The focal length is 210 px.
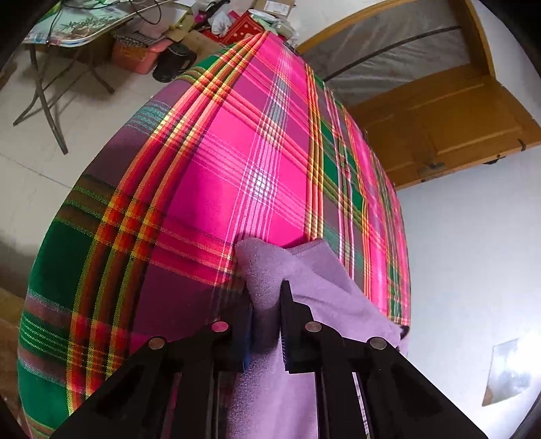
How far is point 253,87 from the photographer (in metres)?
0.181

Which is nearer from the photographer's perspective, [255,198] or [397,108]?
[255,198]

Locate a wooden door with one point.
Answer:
(450, 125)

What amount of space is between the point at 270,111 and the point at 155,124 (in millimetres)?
129

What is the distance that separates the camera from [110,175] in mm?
81

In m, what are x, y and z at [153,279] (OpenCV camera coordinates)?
(-0.057, 0.023, 0.089)

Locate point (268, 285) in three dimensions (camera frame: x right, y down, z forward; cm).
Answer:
(-0.1, 2.7, 10.1)

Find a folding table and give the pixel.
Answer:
(68, 34)

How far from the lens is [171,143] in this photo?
0.360 feet

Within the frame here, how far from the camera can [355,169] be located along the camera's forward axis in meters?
0.342

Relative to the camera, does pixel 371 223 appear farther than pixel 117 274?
Yes

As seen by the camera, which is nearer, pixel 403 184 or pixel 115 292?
pixel 115 292

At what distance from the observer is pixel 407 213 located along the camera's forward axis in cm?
116.9

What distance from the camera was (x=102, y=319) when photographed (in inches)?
2.57

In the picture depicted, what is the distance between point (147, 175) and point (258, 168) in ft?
0.287

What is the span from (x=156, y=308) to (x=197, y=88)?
0.514ft

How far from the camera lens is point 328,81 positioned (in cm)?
140.2

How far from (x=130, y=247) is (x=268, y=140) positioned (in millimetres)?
146

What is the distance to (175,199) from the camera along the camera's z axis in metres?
0.107
